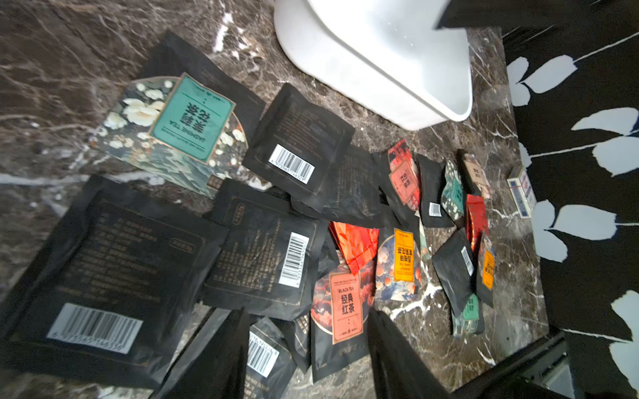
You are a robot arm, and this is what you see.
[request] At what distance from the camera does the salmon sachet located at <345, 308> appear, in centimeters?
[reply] 19.7 centimeters
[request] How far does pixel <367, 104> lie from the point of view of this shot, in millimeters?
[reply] 242 millimeters
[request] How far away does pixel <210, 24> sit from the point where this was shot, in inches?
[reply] 6.9 inches
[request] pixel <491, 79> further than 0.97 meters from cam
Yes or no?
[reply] no
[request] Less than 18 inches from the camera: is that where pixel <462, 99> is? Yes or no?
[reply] yes
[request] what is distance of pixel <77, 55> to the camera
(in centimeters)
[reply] 12.9 centimeters
